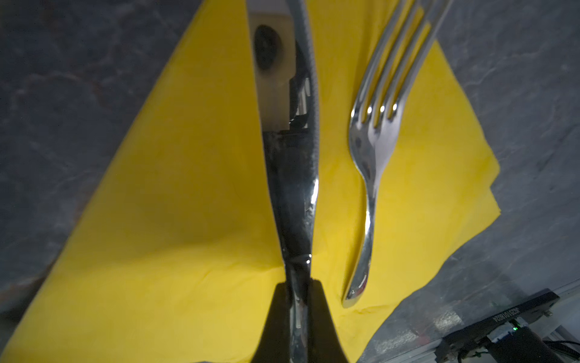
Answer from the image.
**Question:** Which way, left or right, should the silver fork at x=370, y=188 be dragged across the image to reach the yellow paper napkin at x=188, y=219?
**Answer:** left

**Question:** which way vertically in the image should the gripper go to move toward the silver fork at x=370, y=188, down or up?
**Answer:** up

